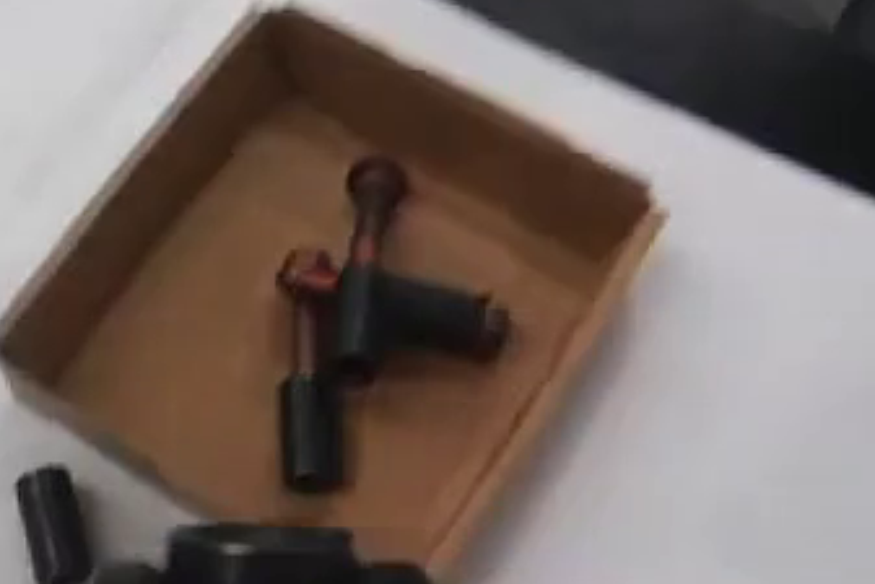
I'd like the distance from the camera to the cardboard box. Report lengths in mm. No need to be exact. Say it as you would aloud. four hundred twenty-four millimetres
Does the cardboard box fit in 67 millimetres of space side to side? True or false? false
